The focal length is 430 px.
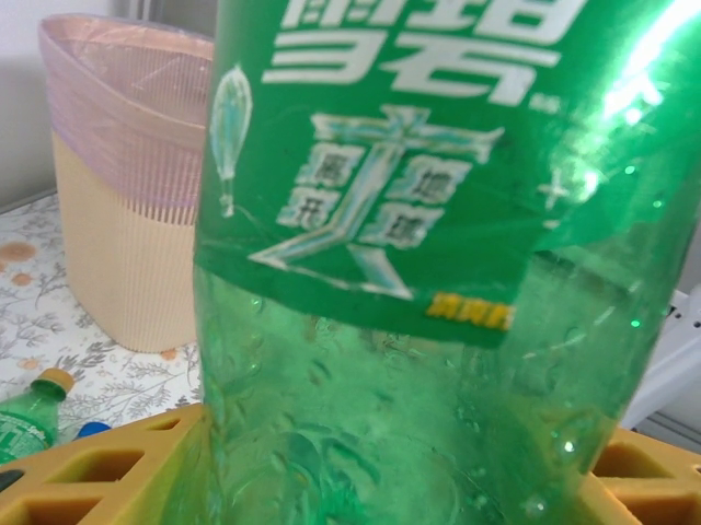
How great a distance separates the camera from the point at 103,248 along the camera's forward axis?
0.425 metres

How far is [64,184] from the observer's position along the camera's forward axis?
419mm

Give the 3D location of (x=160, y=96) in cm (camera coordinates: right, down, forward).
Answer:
(-22.9, -20.5, 52.9)

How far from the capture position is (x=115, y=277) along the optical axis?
439mm

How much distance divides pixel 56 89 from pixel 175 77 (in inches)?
7.78

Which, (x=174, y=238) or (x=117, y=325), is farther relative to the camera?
(x=117, y=325)

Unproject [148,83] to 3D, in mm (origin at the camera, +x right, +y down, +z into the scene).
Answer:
(-235, -213, 508)

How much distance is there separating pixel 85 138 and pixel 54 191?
0.402 meters

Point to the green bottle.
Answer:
[438,275]

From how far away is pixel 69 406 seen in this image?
1.399 ft

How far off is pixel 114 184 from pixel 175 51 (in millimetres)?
240

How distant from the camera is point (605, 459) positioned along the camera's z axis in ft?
0.230

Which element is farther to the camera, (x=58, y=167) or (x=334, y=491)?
(x=58, y=167)

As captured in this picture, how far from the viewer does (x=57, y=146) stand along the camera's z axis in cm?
40.7

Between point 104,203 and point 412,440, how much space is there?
41.1 centimetres

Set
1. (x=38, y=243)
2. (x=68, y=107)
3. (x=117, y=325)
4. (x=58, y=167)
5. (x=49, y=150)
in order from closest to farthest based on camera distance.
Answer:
(x=68, y=107), (x=58, y=167), (x=117, y=325), (x=38, y=243), (x=49, y=150)

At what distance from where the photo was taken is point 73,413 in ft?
1.385

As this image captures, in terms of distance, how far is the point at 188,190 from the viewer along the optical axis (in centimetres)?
37.2
